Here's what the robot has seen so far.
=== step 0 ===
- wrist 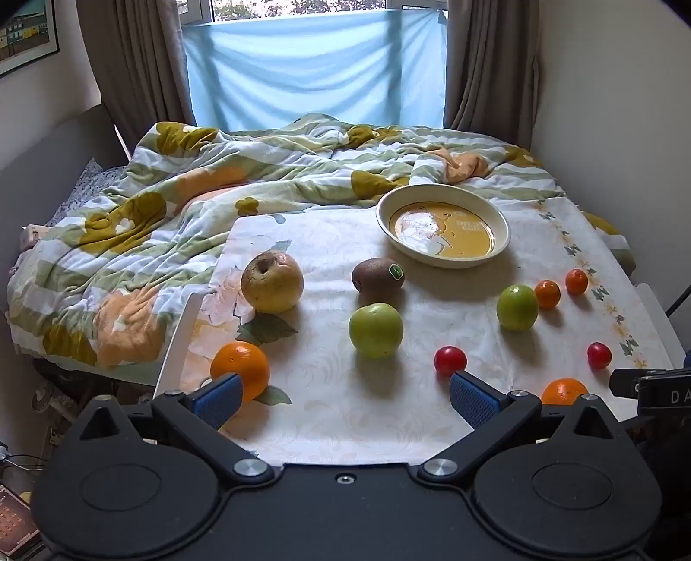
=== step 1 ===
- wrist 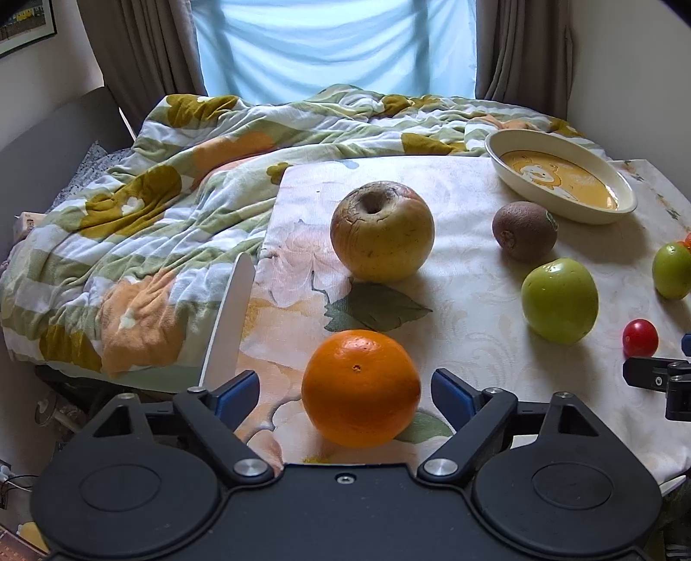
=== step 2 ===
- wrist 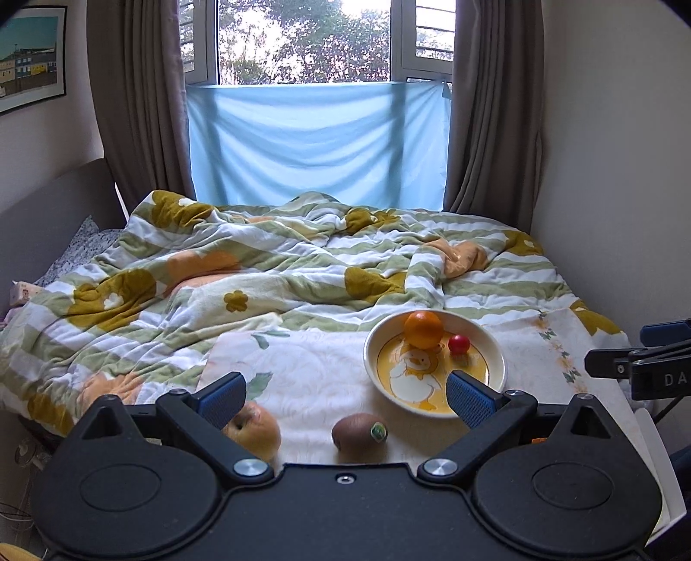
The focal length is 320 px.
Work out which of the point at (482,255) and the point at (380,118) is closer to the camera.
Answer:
The point at (482,255)
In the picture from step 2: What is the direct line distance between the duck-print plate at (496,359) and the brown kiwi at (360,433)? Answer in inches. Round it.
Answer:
Approx. 9 inches
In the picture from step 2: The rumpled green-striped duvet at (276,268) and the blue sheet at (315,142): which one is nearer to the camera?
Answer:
The rumpled green-striped duvet
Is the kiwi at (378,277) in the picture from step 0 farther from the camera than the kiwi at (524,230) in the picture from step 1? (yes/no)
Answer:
Yes
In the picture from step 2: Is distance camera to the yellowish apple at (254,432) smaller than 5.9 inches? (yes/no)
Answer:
No
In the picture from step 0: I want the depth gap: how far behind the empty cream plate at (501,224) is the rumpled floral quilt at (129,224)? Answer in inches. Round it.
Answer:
Approx. 15 inches
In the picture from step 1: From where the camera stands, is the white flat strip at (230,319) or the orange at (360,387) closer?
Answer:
The orange
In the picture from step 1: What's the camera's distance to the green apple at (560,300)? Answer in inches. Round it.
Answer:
Approx. 6 inches
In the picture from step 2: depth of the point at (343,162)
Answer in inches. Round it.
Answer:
Approx. 58 inches
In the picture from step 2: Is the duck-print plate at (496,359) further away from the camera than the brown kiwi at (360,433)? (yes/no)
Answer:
Yes
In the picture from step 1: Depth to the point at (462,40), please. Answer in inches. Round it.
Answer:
Approx. 42 inches
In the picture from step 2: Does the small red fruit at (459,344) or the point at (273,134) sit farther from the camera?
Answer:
The point at (273,134)
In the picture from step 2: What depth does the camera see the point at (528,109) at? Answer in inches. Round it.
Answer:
Approx. 43 inches
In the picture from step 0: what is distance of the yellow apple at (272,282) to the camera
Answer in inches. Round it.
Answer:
Approx. 13 inches
